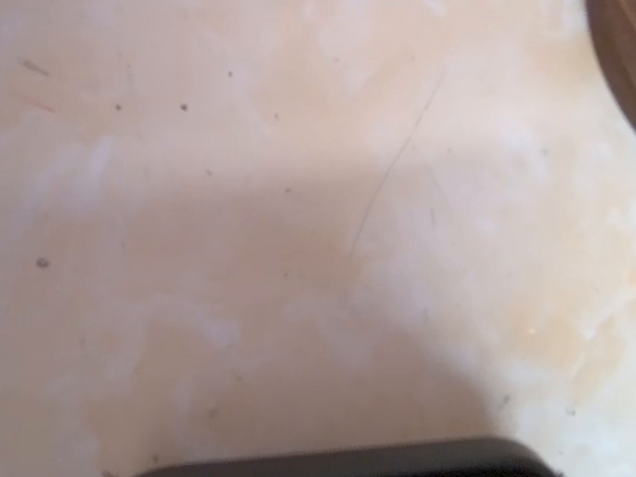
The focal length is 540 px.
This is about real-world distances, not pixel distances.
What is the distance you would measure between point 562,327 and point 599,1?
0.064 meters

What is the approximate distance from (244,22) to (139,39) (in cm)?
2.0

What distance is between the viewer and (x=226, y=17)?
0.105 meters

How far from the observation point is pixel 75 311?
0.334ft

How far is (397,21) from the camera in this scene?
0.109 m

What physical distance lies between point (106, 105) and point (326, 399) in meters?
0.067

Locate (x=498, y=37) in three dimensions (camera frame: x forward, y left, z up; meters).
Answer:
(0.111, -0.038, 0.039)

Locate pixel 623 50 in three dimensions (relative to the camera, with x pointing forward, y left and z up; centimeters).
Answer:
(10.8, -6.3, 3.6)

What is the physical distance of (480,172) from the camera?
110 mm

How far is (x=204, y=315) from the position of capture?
0.341 ft

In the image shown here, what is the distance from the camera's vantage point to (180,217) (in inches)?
4.09

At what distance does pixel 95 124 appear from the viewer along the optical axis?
0.337 ft

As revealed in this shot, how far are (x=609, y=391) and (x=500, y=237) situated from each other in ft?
0.124

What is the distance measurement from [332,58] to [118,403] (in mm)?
73

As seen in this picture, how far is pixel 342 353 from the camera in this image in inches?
4.18

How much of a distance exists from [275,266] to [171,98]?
36 millimetres

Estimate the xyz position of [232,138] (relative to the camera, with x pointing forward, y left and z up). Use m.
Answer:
(0.105, 0.016, 0.018)

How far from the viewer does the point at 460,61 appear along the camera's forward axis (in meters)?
0.110
